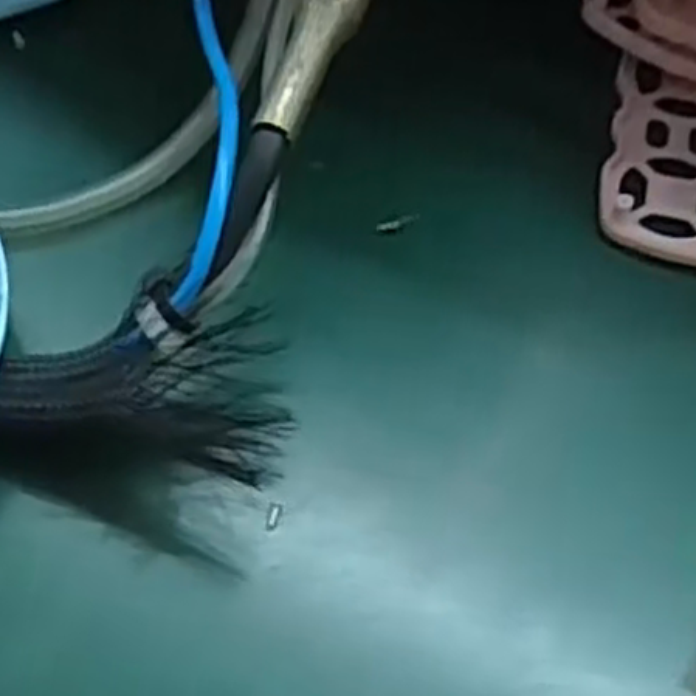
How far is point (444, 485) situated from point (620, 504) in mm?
44

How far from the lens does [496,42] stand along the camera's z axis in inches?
13.89

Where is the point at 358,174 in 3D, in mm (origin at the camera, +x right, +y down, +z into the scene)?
(2, -47, 321)

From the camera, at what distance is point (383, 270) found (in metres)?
0.306

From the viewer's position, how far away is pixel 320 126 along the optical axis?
32.5 cm

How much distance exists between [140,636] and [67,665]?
0.018 meters

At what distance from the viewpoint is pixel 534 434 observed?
286 mm

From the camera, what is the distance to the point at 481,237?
32.1 cm

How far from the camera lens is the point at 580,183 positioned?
33.5 centimetres

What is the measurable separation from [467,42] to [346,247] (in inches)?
3.34

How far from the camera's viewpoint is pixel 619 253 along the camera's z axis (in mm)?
324

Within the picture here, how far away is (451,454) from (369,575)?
0.040m

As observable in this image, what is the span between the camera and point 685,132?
1.143 feet

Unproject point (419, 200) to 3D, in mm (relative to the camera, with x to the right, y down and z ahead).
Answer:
(19, -40, 322)

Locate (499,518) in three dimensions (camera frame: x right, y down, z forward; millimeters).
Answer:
(38, 43, 272)

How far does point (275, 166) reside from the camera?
0.255m

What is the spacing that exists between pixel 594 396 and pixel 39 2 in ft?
0.662

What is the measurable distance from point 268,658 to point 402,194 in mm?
140
